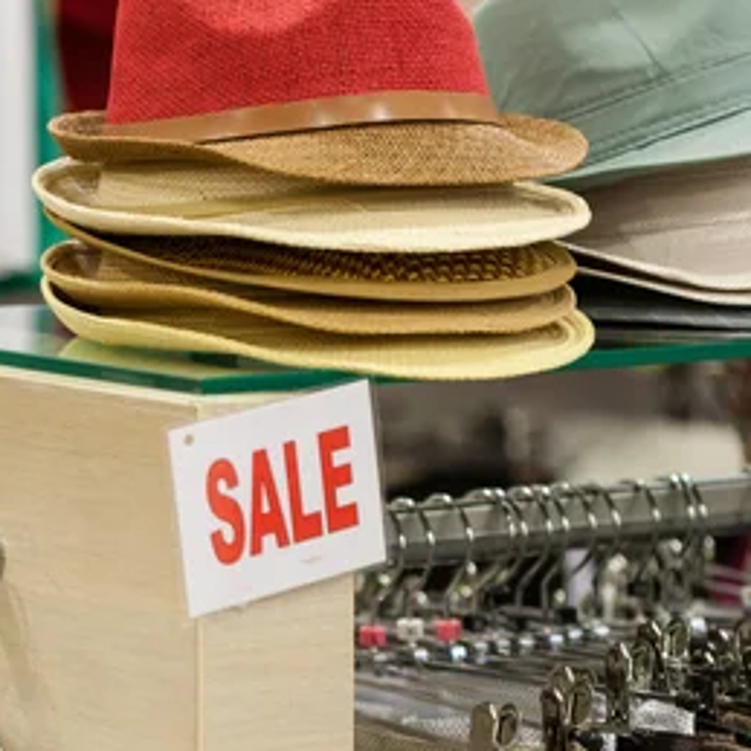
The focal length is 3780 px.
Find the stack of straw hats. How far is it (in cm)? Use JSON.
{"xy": [308, 158], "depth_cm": 199.7}
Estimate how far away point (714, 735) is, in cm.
225.7
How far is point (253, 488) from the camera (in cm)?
194.1
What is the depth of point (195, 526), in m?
1.93
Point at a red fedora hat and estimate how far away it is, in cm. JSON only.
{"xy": [303, 53], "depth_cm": 201.7}
